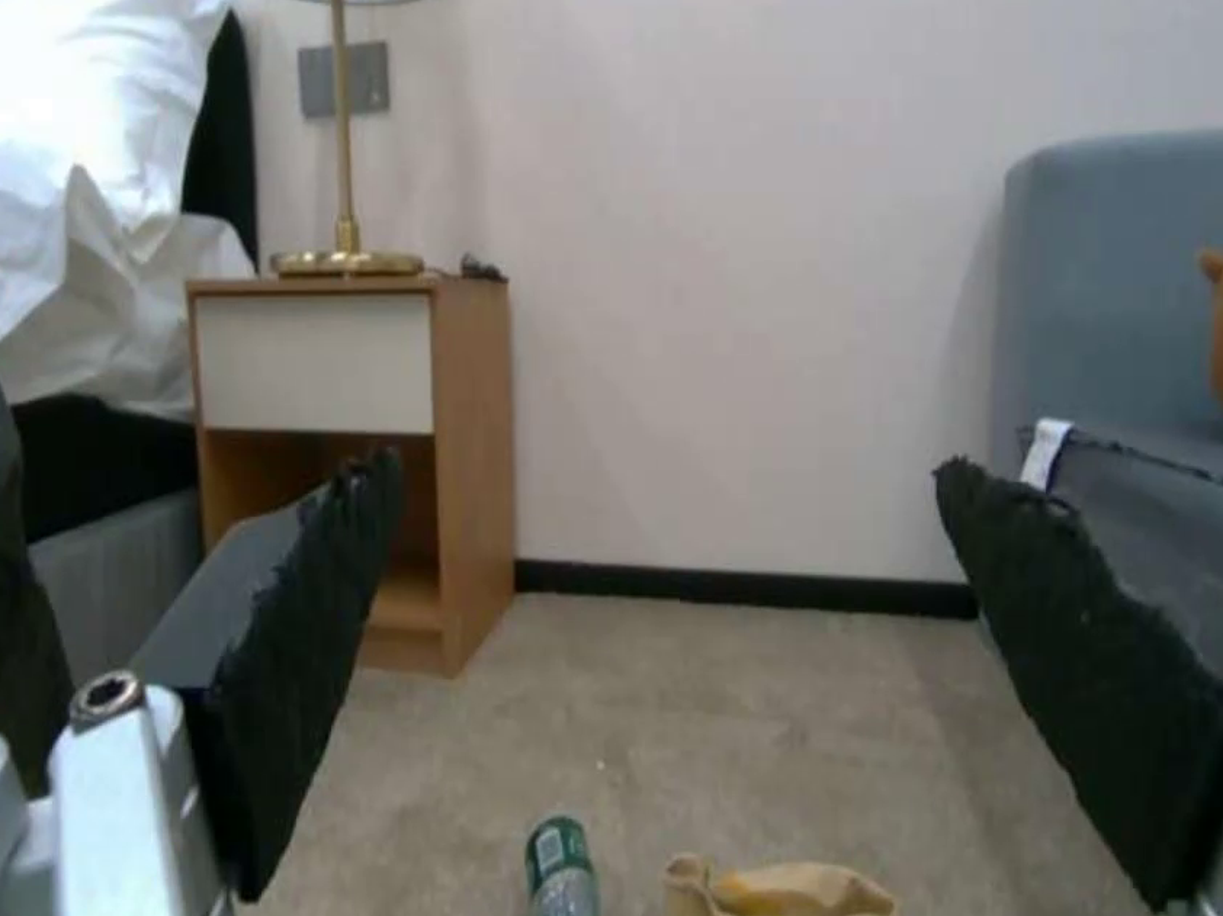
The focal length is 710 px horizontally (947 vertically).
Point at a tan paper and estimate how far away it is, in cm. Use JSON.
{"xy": [792, 900], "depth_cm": 58.8}
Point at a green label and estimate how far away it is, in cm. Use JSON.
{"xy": [554, 849], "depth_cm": 62.4}
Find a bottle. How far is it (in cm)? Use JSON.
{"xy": [564, 890], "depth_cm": 60.0}
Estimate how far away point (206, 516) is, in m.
1.07
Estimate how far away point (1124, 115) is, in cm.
109.0
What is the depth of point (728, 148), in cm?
120.4
